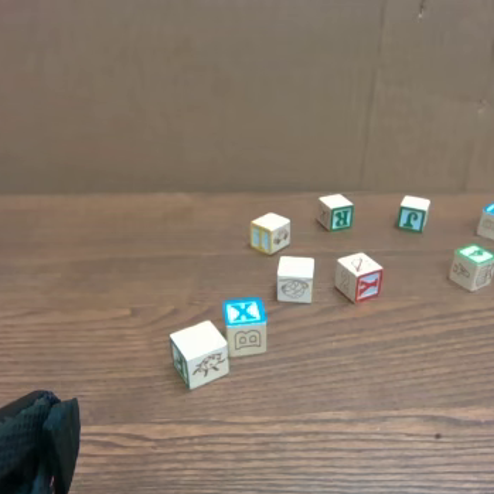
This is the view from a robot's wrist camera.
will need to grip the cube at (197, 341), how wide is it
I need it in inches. 1.5 in
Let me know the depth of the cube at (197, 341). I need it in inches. 12.4 in
